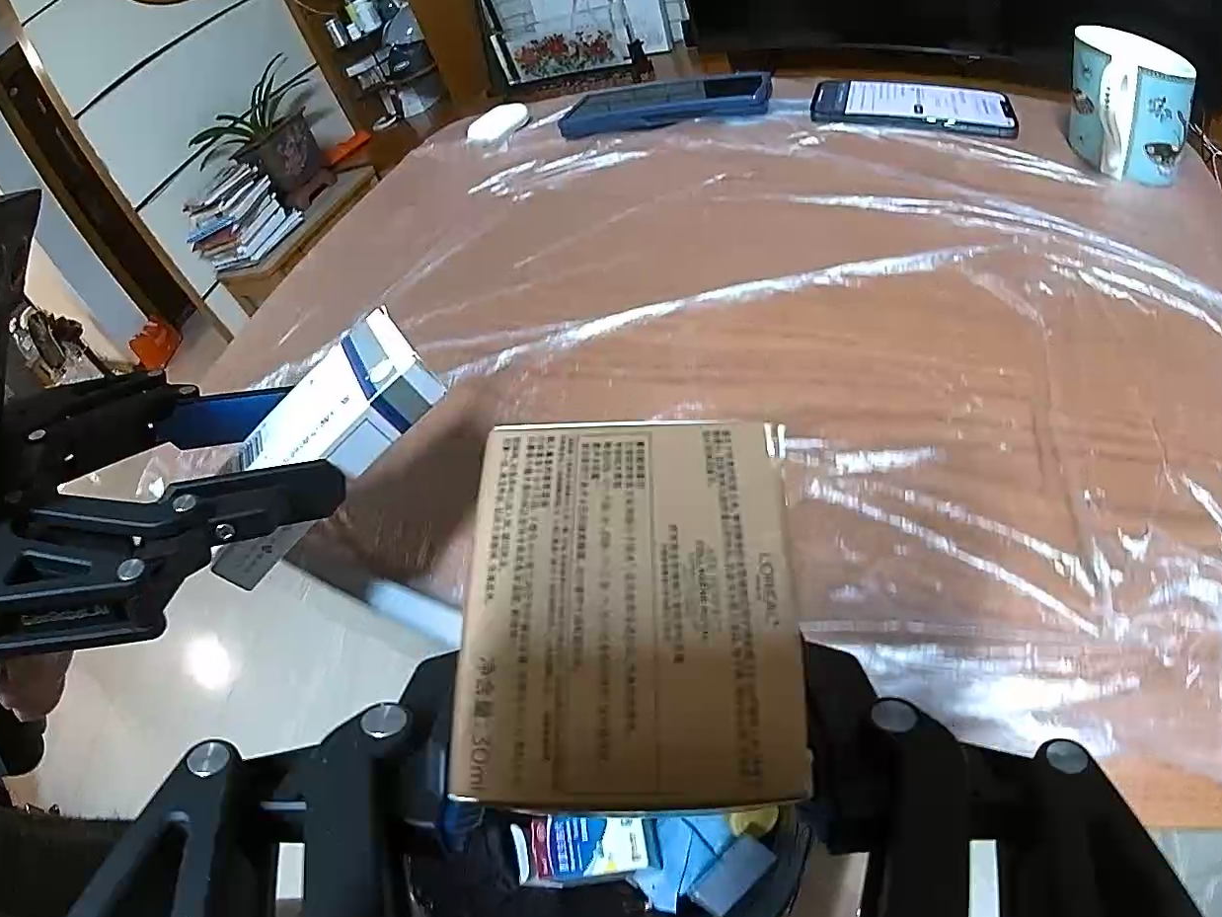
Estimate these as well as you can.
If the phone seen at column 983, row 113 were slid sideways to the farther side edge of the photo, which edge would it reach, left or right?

Left

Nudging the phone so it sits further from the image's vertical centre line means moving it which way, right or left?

Right

